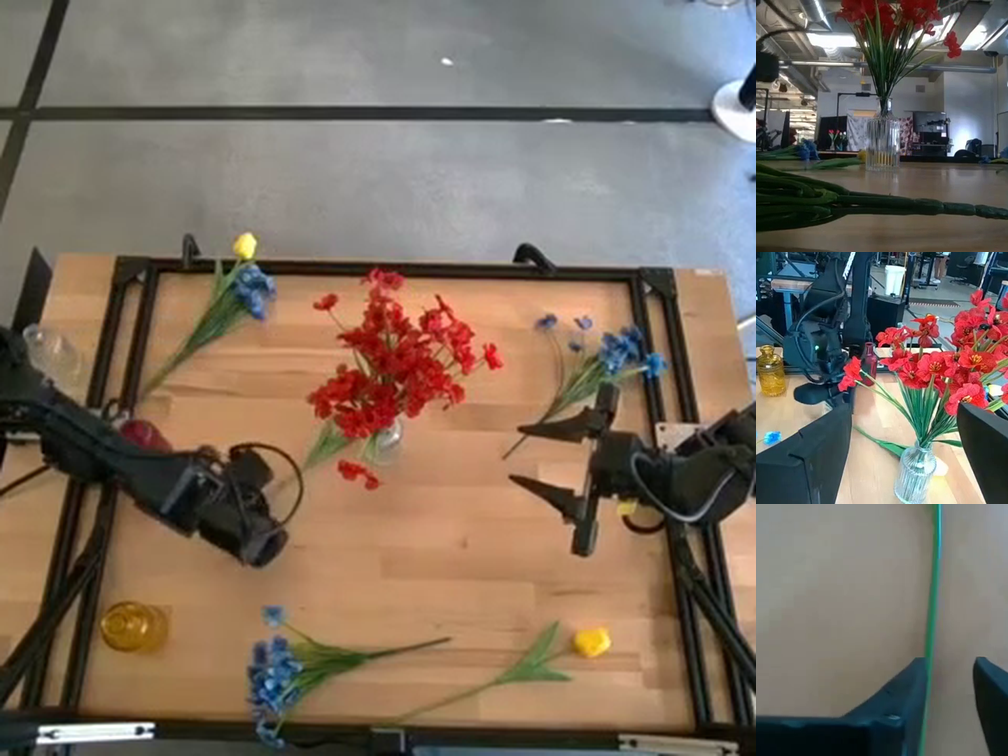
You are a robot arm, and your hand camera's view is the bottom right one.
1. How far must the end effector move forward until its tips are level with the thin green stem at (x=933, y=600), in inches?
Approx. 1.4 in.
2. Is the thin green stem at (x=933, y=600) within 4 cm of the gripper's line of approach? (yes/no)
Yes.
